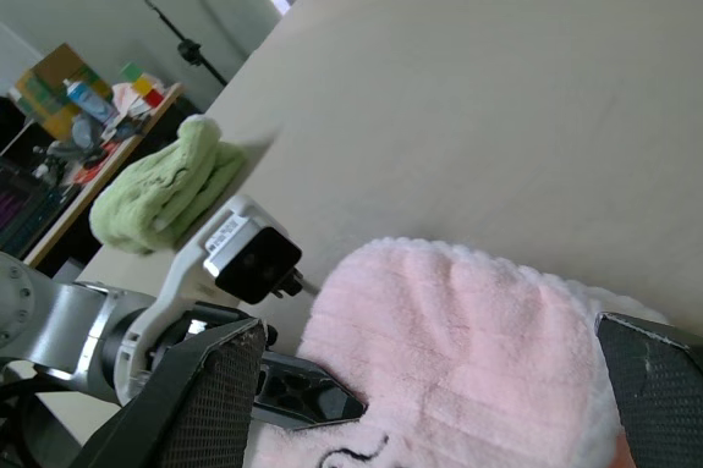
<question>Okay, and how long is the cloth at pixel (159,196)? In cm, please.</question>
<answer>17cm</answer>
